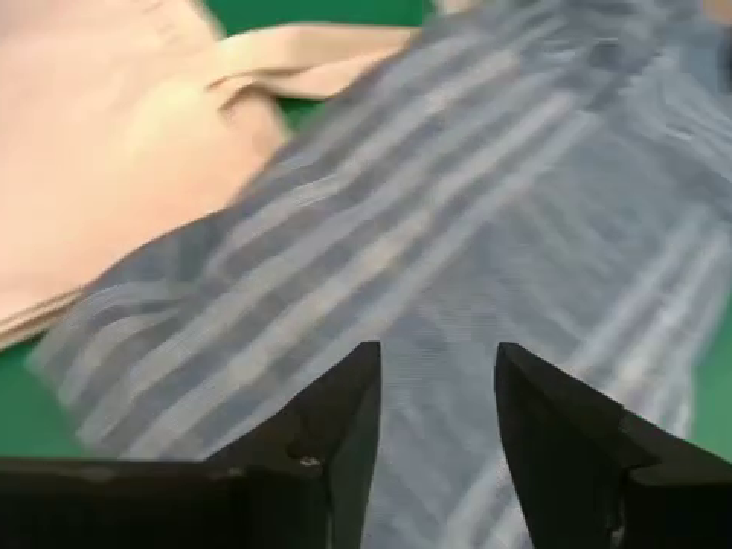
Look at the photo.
the surface at (296, 406) compared to the surface at (185, 73), nearer ... surface at (296, 406)
the surface at (151, 186)–the surface at (122, 288) distance (cm) ... 7
the surface at (726, 188) compared to the surface at (151, 186), nearer ... surface at (151, 186)
the surface at (708, 34) distance to camera (cm) ... 32
straight-line distance the surface at (726, 188) to the surface at (586, 360) (cm) ... 16
range to the surface at (122, 288) (cm) ... 17
